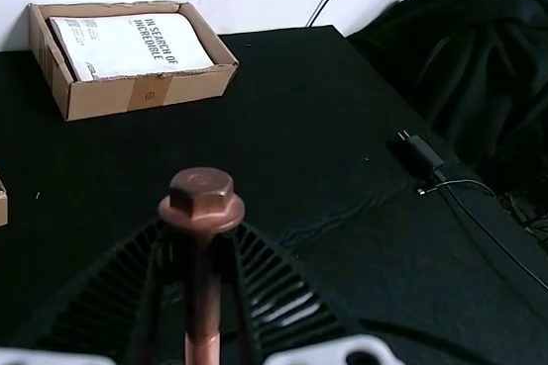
Q: Imagine wiping the image blank with a sideways stroke beginning at the right border. Does the white booklet vanish ahead of the centre point?
A: no
Q: If the left and right halves of the photo were swapped, would the cardboard box located at [122, 94] end up in the right half?
A: yes
